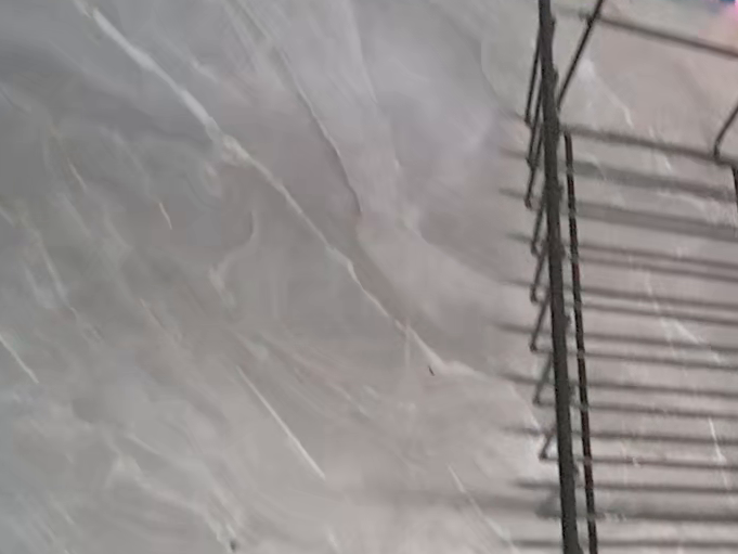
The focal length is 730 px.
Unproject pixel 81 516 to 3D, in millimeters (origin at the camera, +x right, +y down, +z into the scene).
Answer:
(-111, 92, 318)

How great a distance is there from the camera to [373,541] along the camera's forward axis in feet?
1.065

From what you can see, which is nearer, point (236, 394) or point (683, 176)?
point (236, 394)

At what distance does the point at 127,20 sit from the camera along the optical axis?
420mm

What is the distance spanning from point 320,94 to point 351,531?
0.718 ft

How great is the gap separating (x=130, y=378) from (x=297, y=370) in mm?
69

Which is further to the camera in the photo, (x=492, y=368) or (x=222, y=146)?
(x=222, y=146)

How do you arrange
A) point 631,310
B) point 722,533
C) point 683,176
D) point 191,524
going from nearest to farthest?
point 191,524 < point 722,533 < point 631,310 < point 683,176

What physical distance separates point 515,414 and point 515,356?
0.030 m

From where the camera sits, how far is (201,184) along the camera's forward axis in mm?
386

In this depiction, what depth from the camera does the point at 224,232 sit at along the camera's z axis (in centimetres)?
37.8

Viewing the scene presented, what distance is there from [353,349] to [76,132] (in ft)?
0.528

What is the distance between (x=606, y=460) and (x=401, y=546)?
11.2cm

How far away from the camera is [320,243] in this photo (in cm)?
38.2

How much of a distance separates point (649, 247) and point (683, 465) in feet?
0.400

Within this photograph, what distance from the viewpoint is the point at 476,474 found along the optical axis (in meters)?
0.342

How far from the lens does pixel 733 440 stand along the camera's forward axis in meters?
0.363

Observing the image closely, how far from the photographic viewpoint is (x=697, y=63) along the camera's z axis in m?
0.474

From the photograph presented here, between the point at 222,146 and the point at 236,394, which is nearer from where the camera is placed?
the point at 236,394

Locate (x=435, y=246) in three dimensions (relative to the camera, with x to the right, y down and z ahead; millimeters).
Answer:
(37, -14, 390)

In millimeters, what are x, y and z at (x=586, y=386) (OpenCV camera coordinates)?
(115, 54, 365)

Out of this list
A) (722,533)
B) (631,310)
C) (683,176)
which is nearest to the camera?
(722,533)

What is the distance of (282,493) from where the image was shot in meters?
0.329
